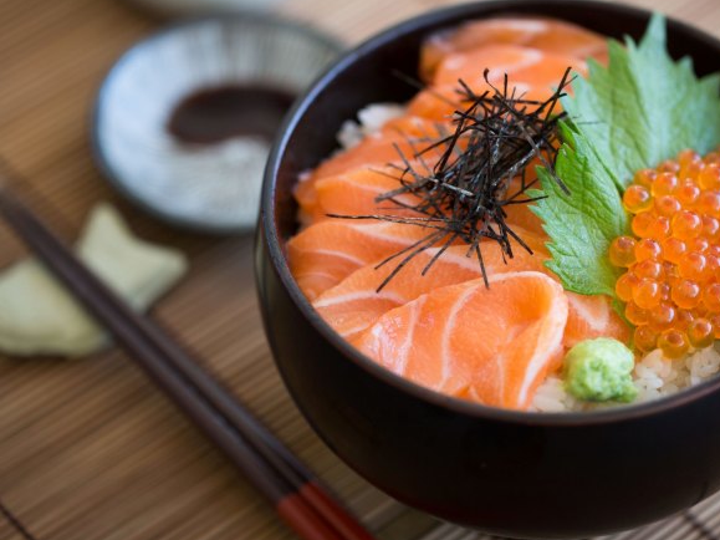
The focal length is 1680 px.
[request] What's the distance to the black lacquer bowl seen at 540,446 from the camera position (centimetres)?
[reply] 36.3
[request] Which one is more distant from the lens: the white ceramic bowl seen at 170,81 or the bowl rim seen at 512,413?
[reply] white ceramic bowl
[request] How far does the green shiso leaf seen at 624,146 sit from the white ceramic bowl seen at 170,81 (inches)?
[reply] 7.0
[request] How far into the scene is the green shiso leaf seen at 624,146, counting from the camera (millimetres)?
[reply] 419
